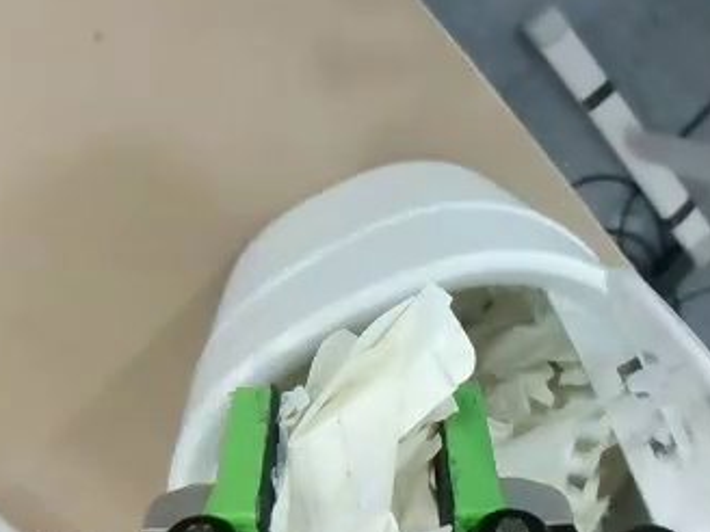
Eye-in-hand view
Q: Which has the larger depth value, the point at (579, 81) or the paper wad at (377, 366)?
[A] the paper wad at (377, 366)
[B] the point at (579, 81)
A: B
Q: Which has the larger depth value, the point at (5, 321) or the point at (492, 14)?
[A] the point at (492, 14)
[B] the point at (5, 321)
A: A
Q: Which has the larger depth value, the point at (386, 40) or the point at (555, 40)?
[A] the point at (555, 40)
[B] the point at (386, 40)
A: A
Q: How much is the distance from the point at (492, 14) to the paper wad at (377, 366)?
[A] 207.3 in
[B] 123.0 in
[C] 73.0 in
[D] 43.3 in
A: D
Q: Straight-line distance, the point at (386, 40) to the point at (74, 35)?
[A] 7.6 in
[B] 4.6 in
[C] 2.7 in
[D] 1.6 in
A: B
Q: Between the point at (11, 68) and the point at (579, 81), how far is it?
[A] 18.4 in
[B] 84.9 in
[C] 39.5 in
A: C
Q: Distance of the point at (74, 35) from the lens?
[A] 4.2 in
[B] 2.6 in
[C] 6.7 in
[D] 10.7 in
A: D
